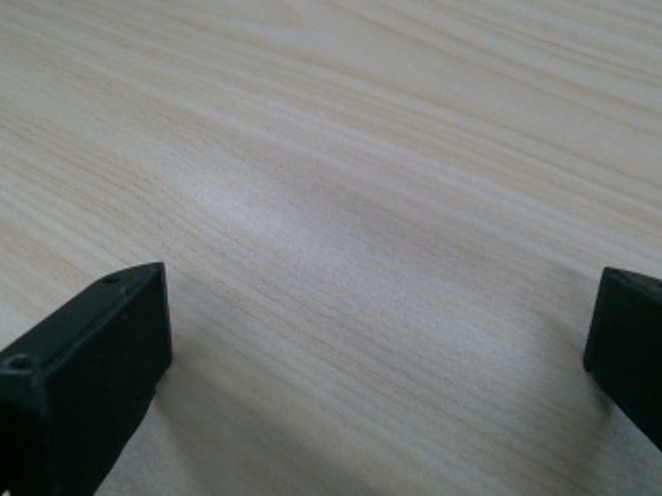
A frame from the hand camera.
Query: Please tell me the depth of the point at 629,468 as seen from the camera.
Result: 8.9 cm
Query: Check if the point at 7,397 is closer to camera than the point at 255,145.
Result: yes
Query: Depth estimate for the point at 52,189, please.
Result: 12.0 cm
